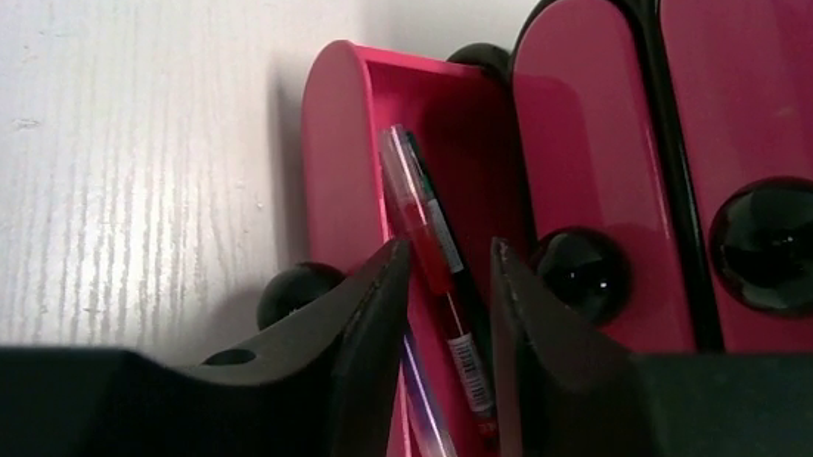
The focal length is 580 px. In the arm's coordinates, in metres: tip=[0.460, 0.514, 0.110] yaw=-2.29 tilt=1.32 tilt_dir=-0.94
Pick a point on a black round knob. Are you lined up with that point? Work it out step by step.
Black round knob: pixel (788, 243)
Going straight down, the gripper lands at: (307, 295)
Gap right in the image ≈ 0.031 m
Gap up in the image ≈ -0.006 m (as if seen from straight overhead; perspective puts the point's pixel above the landing spot)
Image right, in the arm's axes = (cos(yaw), sin(yaw)) = (cos(-2.29), sin(-2.29)) = (-0.659, -0.752)
Image up, in the arm's axes = (-sin(yaw), cos(yaw)) = (0.752, -0.659)
Move = gap right · image right + gap up · image up = 0.031 · (-0.659, -0.752) + (-0.006) · (0.752, -0.659) = (-0.025, -0.019) m
Goal = tip + move = (0.460, 0.514) + (-0.025, -0.019) = (0.435, 0.495) m
Length of the move = √((-0.025)² + (-0.019)²) = 0.031 m
Lined up (within 0.02 m)? 0.031 ≥ 0.02, so no
